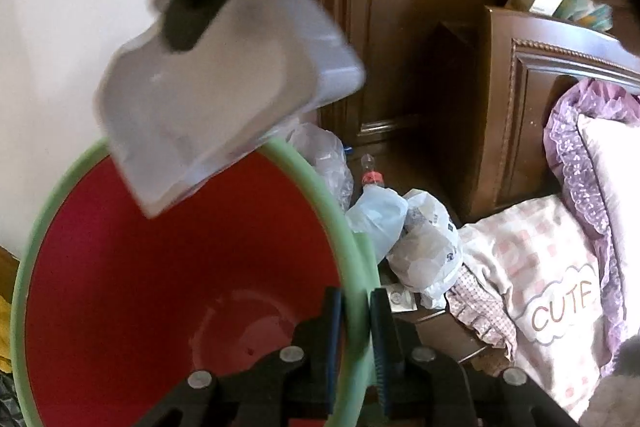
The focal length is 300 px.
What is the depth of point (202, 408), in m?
0.058
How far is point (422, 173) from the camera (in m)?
0.461
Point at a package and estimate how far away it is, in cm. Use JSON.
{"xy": [424, 259], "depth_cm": 32.0}
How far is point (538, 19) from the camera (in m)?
0.254
